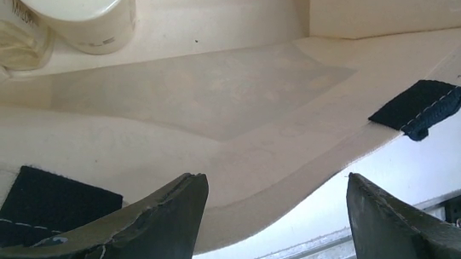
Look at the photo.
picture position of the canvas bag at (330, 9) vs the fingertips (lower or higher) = higher
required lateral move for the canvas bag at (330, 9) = right
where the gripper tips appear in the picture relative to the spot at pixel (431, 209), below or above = above
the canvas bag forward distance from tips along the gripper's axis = 22.5 centimetres
